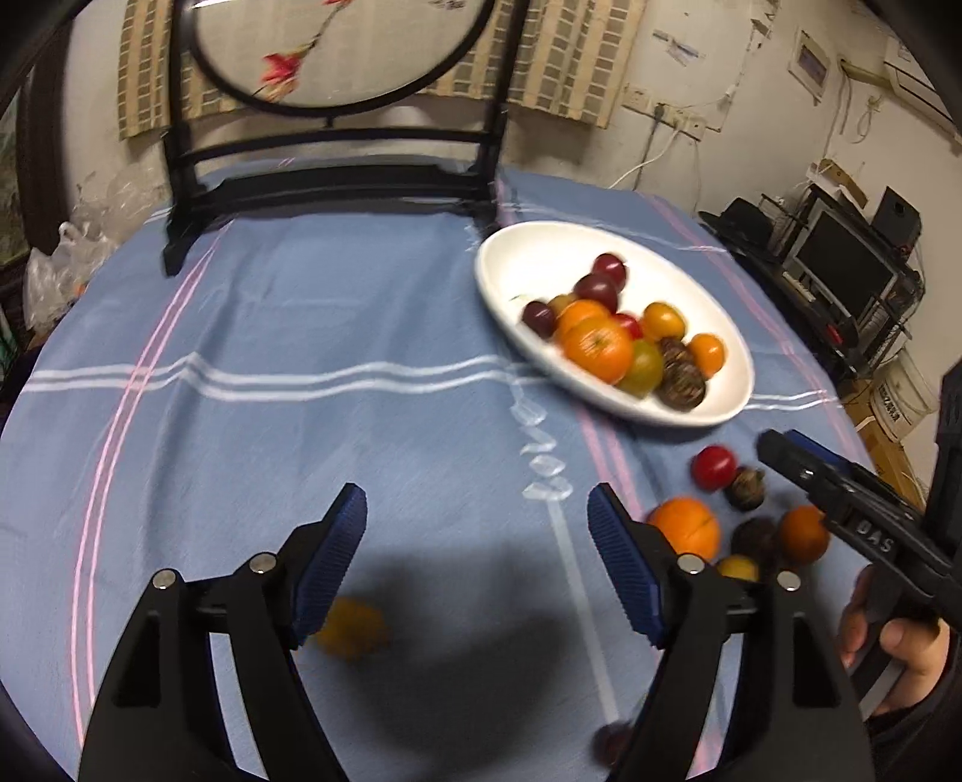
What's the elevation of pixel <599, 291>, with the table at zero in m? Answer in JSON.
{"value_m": 0.037}

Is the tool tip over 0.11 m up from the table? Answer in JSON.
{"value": false}

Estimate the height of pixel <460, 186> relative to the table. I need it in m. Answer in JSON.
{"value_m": 0.038}

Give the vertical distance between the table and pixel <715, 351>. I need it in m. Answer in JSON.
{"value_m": 0.033}

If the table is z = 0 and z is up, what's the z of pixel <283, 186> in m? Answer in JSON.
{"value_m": 0.041}

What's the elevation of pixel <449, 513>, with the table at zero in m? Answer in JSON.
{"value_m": 0.000}

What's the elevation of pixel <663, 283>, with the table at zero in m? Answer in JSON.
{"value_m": 0.017}

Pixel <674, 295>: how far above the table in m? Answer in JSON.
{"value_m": 0.015}

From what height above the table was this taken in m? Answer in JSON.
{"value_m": 0.171}

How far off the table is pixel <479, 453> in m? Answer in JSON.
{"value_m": 0.000}

